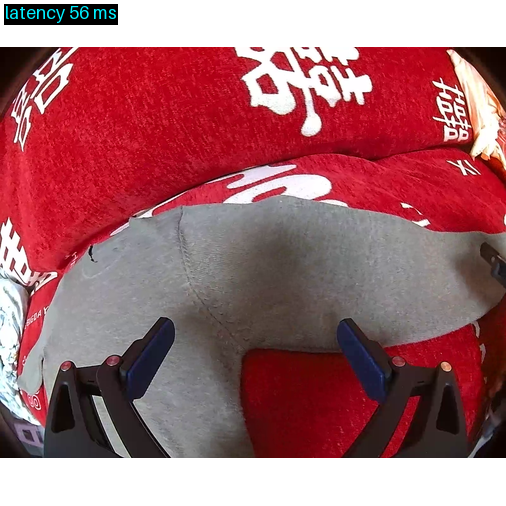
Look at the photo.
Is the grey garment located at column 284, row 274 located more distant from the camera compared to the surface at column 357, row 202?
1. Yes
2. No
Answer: 2. No
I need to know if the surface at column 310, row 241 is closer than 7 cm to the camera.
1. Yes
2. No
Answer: 2. No
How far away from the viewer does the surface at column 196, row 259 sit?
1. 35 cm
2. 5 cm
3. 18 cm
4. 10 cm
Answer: 3. 18 cm
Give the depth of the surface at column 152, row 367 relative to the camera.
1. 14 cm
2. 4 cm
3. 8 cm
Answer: 3. 8 cm
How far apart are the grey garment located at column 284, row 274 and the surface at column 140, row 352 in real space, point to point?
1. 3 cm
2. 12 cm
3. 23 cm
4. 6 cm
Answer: 2. 12 cm
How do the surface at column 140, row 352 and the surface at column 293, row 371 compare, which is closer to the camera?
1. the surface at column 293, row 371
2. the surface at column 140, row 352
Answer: 2. the surface at column 140, row 352
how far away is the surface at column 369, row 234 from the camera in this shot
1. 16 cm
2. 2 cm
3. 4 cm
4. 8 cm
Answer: 1. 16 cm
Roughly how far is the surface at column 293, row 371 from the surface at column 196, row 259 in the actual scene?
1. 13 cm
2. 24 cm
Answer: 1. 13 cm
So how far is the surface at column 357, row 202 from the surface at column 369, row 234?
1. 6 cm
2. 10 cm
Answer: 1. 6 cm
